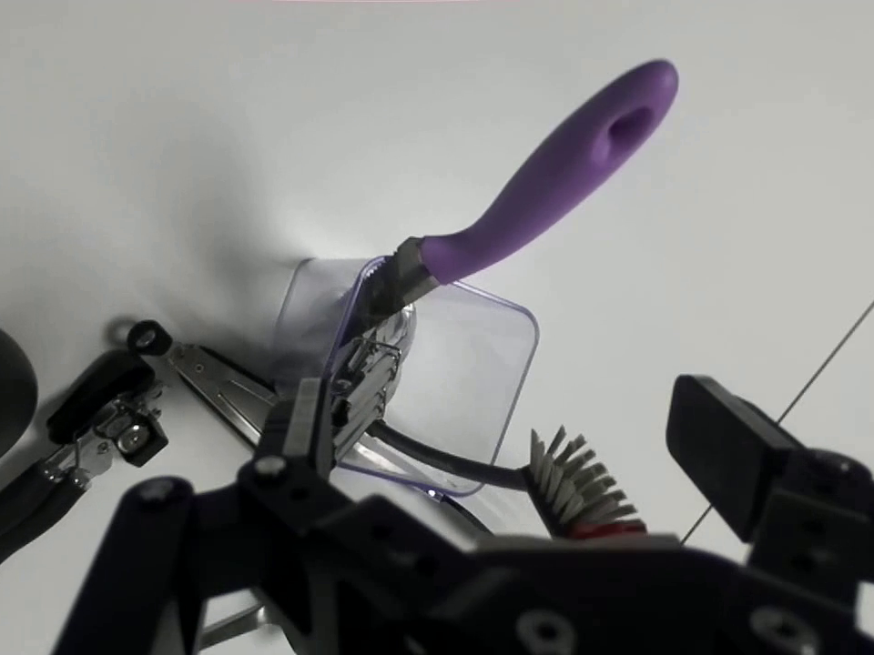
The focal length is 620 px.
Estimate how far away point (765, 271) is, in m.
0.589
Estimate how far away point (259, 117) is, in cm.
42.4
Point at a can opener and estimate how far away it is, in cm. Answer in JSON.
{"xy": [16, 510], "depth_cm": 37.2}
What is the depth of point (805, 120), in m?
0.581
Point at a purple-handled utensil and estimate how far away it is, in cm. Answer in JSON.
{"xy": [553, 177], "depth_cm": 21.7}
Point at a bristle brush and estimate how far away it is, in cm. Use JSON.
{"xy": [579, 487], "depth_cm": 26.6}
